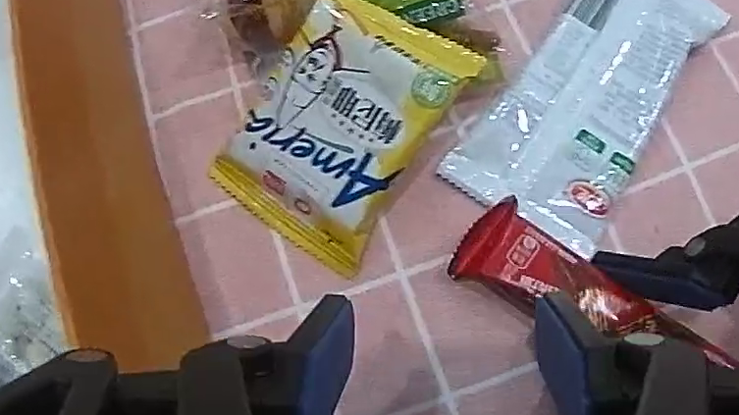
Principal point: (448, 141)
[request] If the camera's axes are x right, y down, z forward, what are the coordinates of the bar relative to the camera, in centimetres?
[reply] (2.9, 4.4, 23.8)
